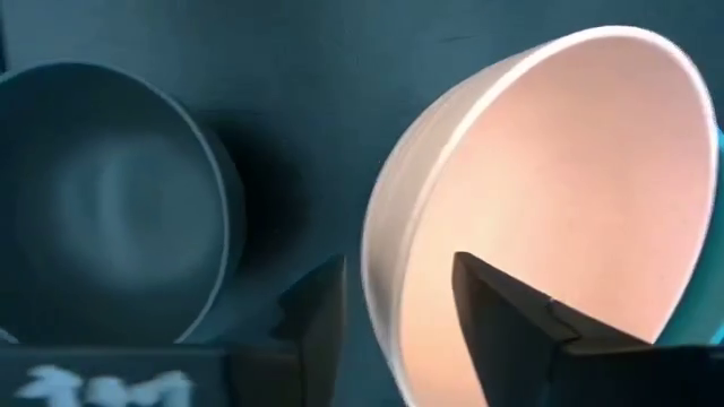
**Question:** Please give the three-axis offset from the jaws to the light blue bowl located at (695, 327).
**Answer:** Move 183 mm to the right, 85 mm down and 76 mm forward.

